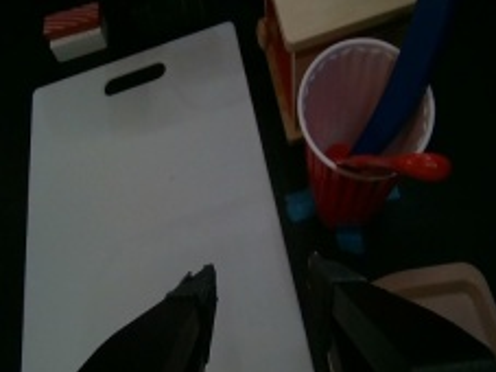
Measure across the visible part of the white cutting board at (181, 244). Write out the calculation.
Real size ~ 26.4 cm
Opposite edges: (28, 280), (279, 221)
Apparent size = sqrt((279 - 28)**2 + (280 - 221)**2) = 258 px
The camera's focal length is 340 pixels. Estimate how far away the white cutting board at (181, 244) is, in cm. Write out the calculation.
Depth = focal length * real size / apparent size = 340 * 26.4 / 258 = 34.8 cm
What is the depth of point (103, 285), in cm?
34.3
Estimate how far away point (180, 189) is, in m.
0.370
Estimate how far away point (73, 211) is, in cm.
37.6
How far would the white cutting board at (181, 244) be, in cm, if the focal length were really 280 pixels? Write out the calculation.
Depth = focal length * real size / apparent size = 280 * 26.4 / 258 = 28.7 cm
